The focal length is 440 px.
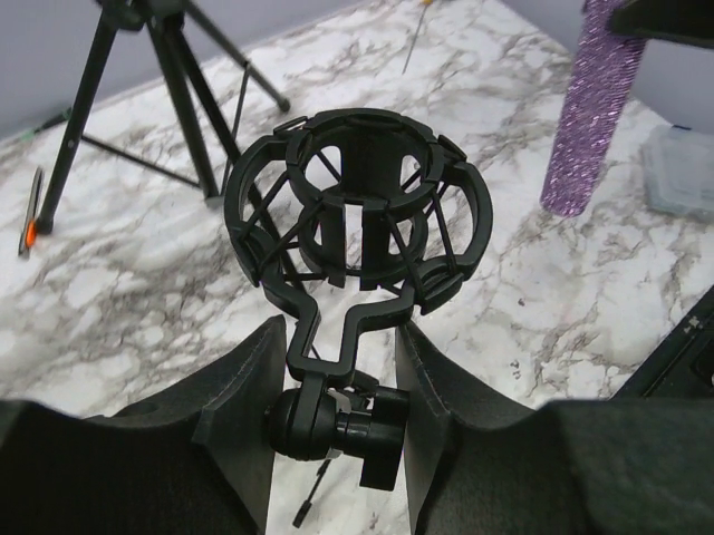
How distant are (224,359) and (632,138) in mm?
771

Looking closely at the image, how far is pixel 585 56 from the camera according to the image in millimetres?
282

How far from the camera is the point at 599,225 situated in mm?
590

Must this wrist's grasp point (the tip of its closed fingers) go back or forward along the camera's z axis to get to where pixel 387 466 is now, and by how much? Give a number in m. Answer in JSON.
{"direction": "back", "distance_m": 0.042}

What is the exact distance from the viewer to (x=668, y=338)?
52.2 centimetres

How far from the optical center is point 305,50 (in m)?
0.704

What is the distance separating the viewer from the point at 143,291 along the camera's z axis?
1.592 feet

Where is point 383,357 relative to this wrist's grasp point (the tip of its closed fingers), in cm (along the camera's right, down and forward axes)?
(3.1, 7.3, 32.7)

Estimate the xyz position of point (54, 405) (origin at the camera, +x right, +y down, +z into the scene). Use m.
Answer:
(-0.299, 0.129, 0.422)

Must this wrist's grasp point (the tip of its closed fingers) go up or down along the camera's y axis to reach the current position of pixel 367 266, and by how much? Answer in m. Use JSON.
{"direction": "up", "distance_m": 0.021}

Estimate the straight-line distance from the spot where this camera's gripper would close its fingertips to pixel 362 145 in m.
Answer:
0.068

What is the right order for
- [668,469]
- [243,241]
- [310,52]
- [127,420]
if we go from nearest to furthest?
1. [668,469]
2. [127,420]
3. [243,241]
4. [310,52]

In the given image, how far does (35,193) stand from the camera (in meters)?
0.526

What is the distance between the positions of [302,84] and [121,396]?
498 millimetres

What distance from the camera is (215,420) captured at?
0.070 m

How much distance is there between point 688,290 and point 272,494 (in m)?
0.556

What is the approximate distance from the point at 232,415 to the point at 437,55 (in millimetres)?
776

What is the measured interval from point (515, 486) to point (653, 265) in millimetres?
644

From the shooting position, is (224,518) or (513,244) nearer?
(224,518)

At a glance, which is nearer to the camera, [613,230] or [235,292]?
[235,292]

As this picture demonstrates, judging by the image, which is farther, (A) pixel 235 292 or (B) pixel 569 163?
(A) pixel 235 292

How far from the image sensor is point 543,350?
1.632 ft

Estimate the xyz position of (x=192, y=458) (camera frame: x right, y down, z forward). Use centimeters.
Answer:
(-2.4, 2.6, 6.1)

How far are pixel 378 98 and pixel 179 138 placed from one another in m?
0.297

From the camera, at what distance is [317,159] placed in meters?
0.598

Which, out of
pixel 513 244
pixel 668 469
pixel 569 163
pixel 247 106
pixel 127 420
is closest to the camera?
pixel 668 469

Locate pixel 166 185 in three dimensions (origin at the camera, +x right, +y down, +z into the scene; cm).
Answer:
(-24.8, -11.2, 55.5)
